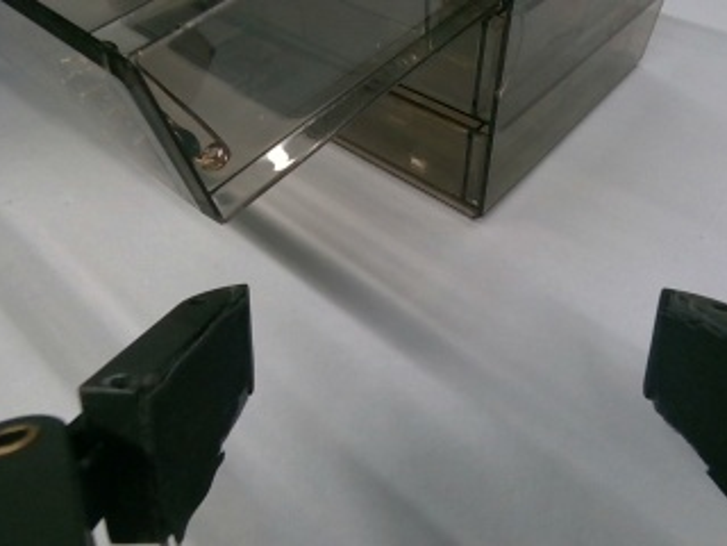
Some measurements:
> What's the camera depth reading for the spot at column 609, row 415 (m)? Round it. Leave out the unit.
0.12
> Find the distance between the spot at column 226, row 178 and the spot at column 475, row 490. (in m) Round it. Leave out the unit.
0.09
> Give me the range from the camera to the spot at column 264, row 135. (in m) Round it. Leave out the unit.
0.09
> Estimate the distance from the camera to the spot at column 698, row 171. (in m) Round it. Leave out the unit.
0.17
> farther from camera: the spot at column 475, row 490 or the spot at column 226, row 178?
spot at column 475, row 490
